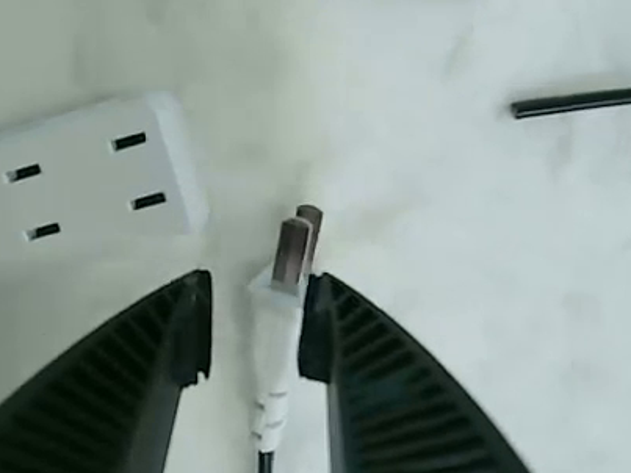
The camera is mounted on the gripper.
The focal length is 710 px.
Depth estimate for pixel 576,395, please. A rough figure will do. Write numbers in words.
Seven inches
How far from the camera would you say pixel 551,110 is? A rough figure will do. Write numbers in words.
Six inches
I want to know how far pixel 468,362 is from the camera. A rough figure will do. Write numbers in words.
Seven inches
